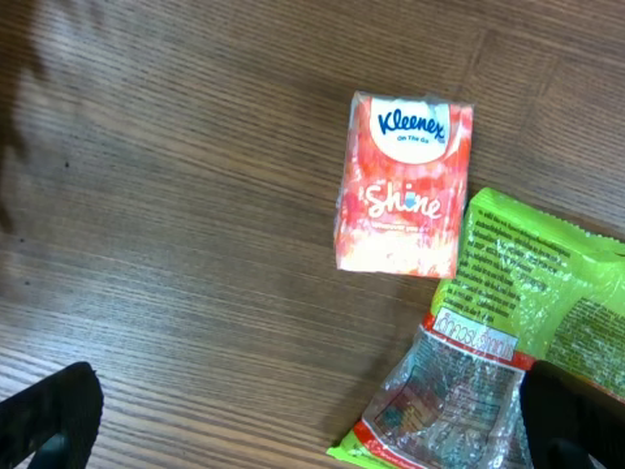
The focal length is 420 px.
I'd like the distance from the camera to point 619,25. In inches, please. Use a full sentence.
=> From where the picture was taken, point 619,25 is about 8 inches away.
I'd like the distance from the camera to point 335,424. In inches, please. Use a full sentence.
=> From where the picture was taken, point 335,424 is about 9 inches away.
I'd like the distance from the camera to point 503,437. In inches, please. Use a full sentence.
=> From where the picture was taken, point 503,437 is about 8 inches away.
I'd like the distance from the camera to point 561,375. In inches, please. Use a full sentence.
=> From where the picture was taken, point 561,375 is about 3 inches away.
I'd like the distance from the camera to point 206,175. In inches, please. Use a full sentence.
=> From where the picture was taken, point 206,175 is about 8 inches away.
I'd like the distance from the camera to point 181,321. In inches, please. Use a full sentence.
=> From where the picture was taken, point 181,321 is about 9 inches away.
